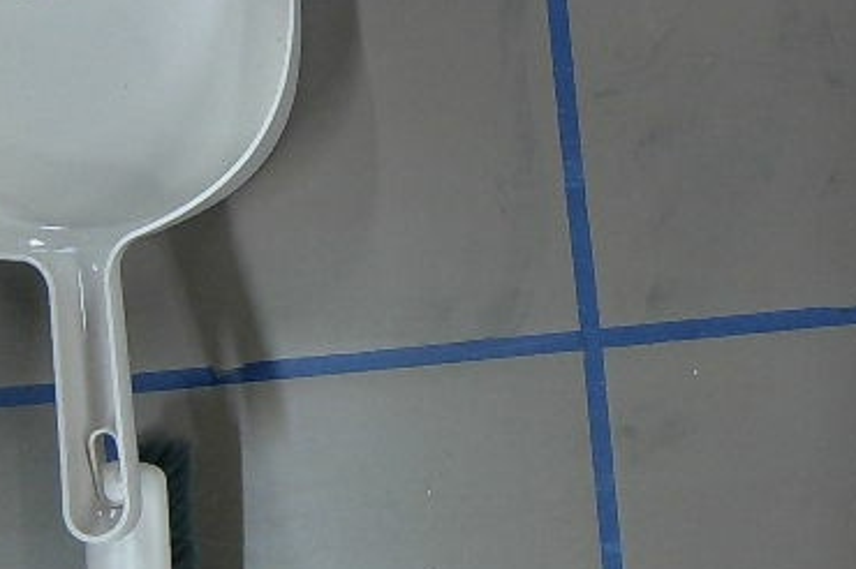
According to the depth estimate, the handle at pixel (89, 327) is four hundred seventy-one millimetres from the camera.
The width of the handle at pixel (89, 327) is thirty-two millimetres.
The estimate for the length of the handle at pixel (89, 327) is one hundred twenty-six millimetres.
